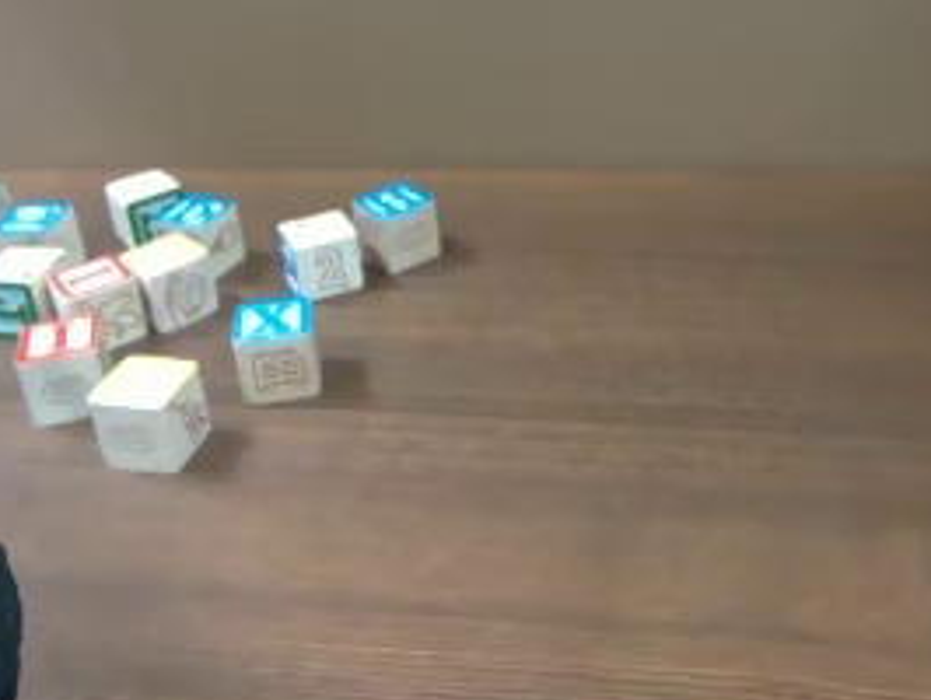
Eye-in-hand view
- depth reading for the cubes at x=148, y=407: 398 millimeters
